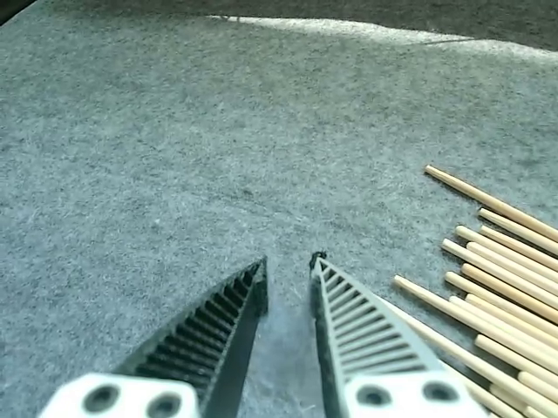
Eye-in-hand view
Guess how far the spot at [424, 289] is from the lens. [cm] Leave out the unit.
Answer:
19.8
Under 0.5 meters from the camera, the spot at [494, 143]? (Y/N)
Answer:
Y
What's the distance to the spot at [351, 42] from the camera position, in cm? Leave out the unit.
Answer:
33.5
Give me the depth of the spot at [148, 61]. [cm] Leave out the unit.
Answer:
35.1
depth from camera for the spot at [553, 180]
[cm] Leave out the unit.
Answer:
23.3
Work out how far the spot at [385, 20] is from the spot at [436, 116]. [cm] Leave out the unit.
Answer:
12.7
